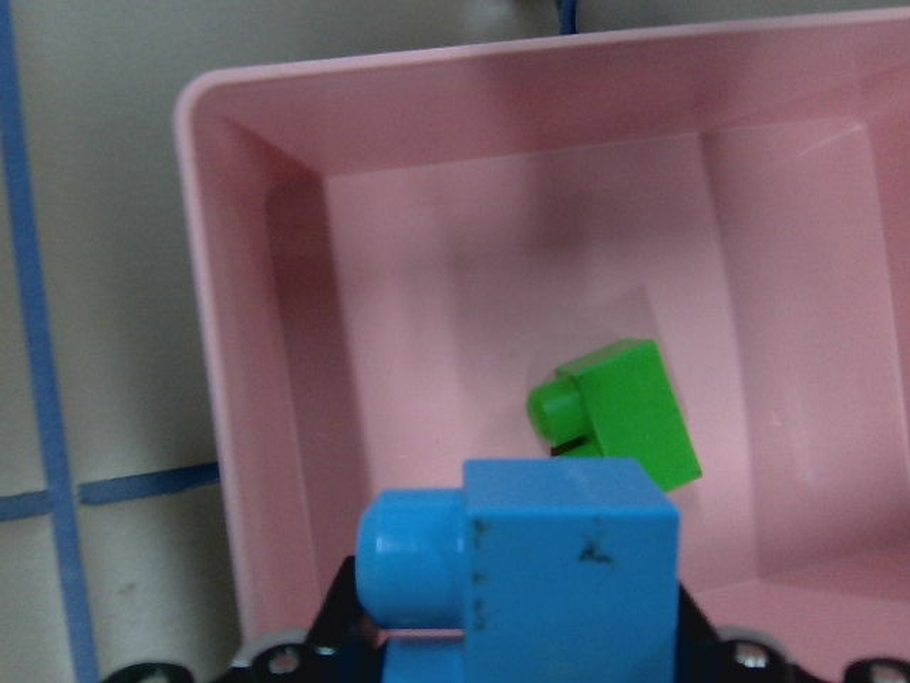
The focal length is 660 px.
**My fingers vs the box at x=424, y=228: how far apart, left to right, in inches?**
left: 1.2in

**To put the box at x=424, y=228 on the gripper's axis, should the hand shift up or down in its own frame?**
up

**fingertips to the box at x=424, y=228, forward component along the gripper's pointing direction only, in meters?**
roughly 0.152m

